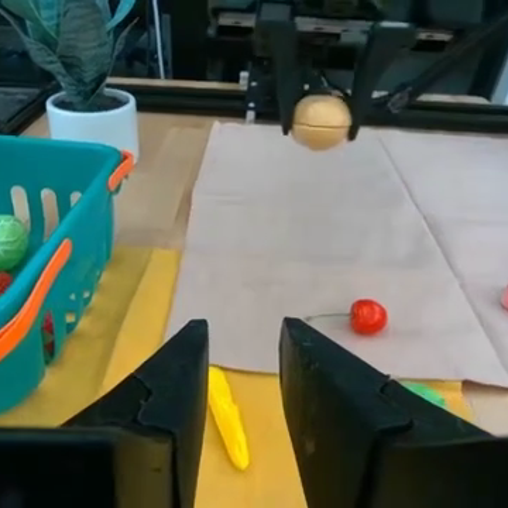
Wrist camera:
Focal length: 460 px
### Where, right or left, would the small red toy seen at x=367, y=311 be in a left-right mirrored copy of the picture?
left

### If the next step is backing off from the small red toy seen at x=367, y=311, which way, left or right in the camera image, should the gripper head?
left

